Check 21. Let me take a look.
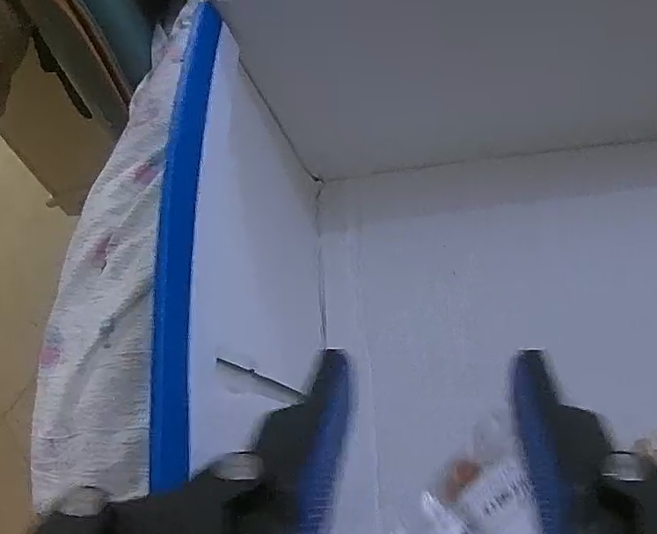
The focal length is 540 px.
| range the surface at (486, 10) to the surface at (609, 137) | 10.1cm |
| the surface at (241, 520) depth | 7.7cm |
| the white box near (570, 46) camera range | 16.9cm |
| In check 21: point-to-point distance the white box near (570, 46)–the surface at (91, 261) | 28.7cm |
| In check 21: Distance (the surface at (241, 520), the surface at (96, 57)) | 45.4cm |
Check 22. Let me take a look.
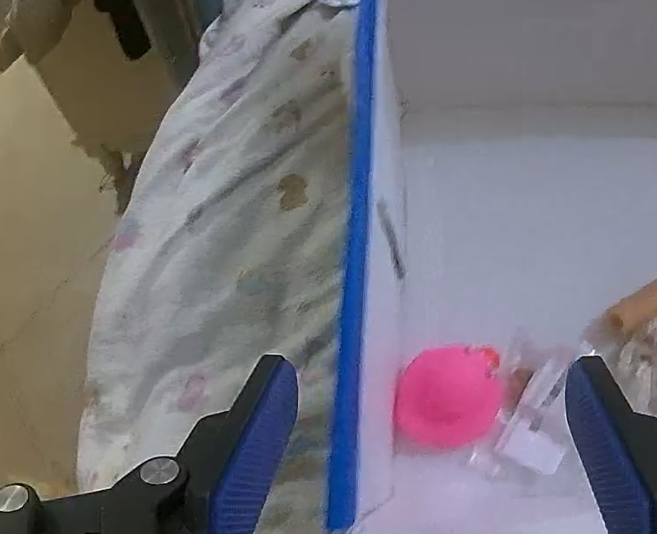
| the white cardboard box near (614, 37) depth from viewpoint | 22.8cm |
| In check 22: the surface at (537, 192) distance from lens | 26.8cm |
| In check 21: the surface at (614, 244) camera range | 20.6cm |
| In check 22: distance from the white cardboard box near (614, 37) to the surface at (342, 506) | 24.7cm |
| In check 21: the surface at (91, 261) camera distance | 31.5cm |
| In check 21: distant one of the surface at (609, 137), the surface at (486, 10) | The surface at (609, 137) |
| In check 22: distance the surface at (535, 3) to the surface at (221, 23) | 36.2cm |
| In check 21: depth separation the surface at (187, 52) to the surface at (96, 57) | 27.7cm |
